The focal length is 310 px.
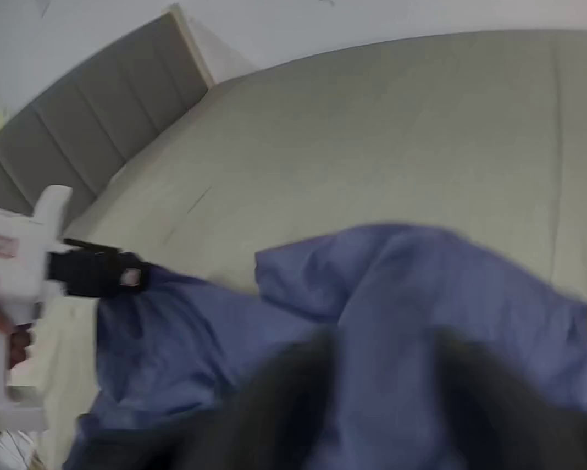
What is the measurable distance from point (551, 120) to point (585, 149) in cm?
7.7

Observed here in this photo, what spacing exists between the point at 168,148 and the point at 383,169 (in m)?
0.650

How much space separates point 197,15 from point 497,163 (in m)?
1.177

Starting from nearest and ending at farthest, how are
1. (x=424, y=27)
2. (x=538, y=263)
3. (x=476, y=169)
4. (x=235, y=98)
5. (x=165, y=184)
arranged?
(x=538, y=263)
(x=476, y=169)
(x=165, y=184)
(x=424, y=27)
(x=235, y=98)

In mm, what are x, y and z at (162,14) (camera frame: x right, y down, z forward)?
(-548, -776, 934)

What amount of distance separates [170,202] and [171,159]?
0.215 metres

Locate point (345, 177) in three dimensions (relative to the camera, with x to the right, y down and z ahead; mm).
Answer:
(66, -73, 392)

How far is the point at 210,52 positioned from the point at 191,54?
0.250 ft

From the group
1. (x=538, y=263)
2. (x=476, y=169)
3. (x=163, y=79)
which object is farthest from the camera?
(x=163, y=79)

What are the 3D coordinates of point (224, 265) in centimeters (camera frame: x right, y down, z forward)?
(-8.5, 3.7, 38.0)

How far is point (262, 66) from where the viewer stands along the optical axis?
104.1cm

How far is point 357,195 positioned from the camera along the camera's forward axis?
0.362m

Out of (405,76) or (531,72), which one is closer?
(531,72)

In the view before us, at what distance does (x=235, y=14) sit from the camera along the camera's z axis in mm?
916

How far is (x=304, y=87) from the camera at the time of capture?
695 mm

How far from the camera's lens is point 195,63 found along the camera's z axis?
3.545 ft

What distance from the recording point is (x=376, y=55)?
693 mm

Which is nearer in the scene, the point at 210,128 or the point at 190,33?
the point at 210,128

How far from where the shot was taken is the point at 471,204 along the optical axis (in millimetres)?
280

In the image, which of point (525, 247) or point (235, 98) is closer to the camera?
point (525, 247)

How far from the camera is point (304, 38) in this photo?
2.919 ft

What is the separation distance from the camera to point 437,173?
1.074 feet

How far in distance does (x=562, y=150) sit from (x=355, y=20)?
0.759m
